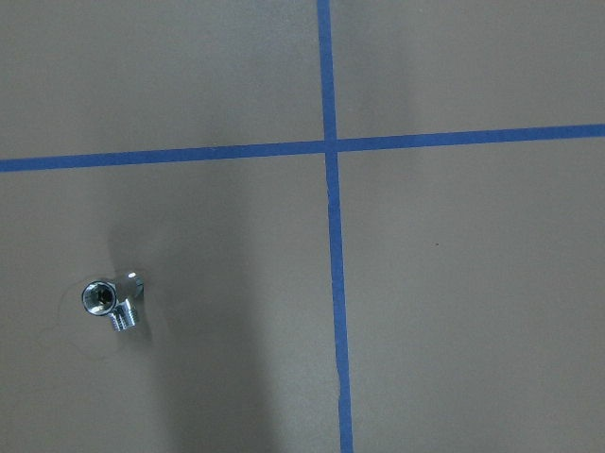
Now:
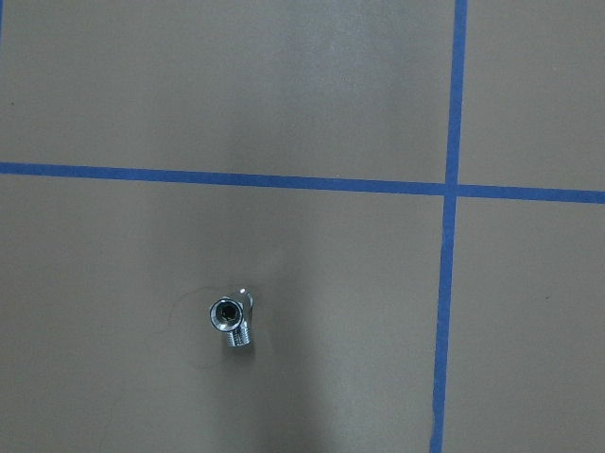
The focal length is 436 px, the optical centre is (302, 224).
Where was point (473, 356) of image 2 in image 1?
[372, 312]
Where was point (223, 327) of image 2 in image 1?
[96, 310]
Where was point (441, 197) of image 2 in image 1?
[322, 155]
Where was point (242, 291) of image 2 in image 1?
[131, 275]
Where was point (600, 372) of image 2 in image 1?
[499, 312]
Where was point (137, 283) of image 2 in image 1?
[20, 279]
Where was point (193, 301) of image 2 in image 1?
[80, 291]
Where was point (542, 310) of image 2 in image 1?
[435, 258]
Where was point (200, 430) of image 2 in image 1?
[105, 422]
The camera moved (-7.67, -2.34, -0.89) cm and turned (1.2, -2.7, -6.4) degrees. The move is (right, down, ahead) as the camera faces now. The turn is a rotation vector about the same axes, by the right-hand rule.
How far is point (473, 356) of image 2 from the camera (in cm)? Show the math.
In image 1: (372, 312)
Lens distortion: small
Without the rotation = (372, 312) rotated by (-1.2, 2.7, 6.4) degrees = (383, 331)
Shift in x = 383 - 473 = -90 px
Pixels from centre = 383 - 302 = 81 px
Depth = (focal length · move right - pixels from centre · move ahead) / shift = (436 · (-7.67) - 81 · (-0.89)) / (-90) = (-3344.12 - (-72.09)) / (-90) = -3272.03 / (-90) = 36.4 cm
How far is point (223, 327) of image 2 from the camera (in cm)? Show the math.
In image 1: (96, 310)
Lens distortion: small
Without the rotation = (96, 310) rotated by (-1.2, 2.7, 6.4) degrees = (111, 296)
Shift in x = 111 - 223 = -112 px
Pixels from centre = 111 - 302 = -191 px
Depth = (focal length · move right - pixels from centre · move ahead) / shift = (436 · (-7.67) - (-191) · (-0.89)) / (-112) = (-3344.12 - 169.99) / (-112) = -3514.11 / (-112) = 31.4 cm
